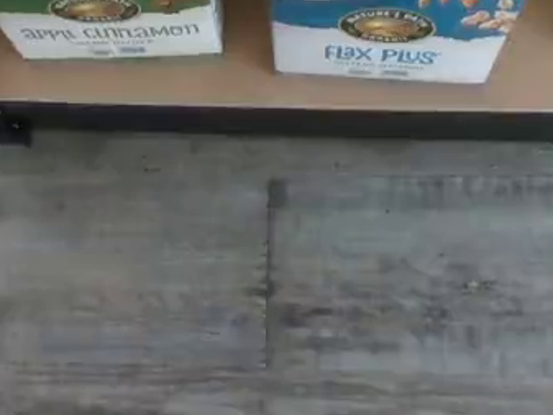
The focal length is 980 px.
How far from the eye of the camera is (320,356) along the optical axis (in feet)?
2.163

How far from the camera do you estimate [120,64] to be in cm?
62.1

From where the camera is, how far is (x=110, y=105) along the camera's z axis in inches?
24.55

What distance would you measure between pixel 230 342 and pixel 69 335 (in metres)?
0.112

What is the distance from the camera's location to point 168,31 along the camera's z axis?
574 millimetres

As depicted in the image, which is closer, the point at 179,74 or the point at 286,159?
the point at 179,74

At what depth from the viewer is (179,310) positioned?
0.670m

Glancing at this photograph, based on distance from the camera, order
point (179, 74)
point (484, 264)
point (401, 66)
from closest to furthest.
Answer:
point (401, 66) < point (179, 74) < point (484, 264)

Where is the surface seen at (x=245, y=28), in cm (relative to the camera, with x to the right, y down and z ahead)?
(-2.0, -11.1, 62.2)

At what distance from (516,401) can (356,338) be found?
0.357ft

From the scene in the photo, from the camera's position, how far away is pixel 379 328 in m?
0.661

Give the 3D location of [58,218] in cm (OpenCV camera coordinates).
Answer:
(-15.3, 0.8, 68.6)

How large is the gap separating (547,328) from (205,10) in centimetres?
30.5

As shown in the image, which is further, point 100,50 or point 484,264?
point 484,264

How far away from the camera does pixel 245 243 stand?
0.677 metres

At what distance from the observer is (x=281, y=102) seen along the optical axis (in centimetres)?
61.5

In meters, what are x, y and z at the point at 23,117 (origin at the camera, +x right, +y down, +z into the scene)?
(-0.170, -0.061, 0.660)

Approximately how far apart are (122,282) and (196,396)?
93 millimetres

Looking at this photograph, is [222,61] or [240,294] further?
[240,294]

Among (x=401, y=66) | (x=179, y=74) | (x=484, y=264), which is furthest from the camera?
(x=484, y=264)

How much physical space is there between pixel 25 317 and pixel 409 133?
0.954ft

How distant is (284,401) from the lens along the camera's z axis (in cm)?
65.5

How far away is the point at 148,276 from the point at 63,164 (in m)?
0.101
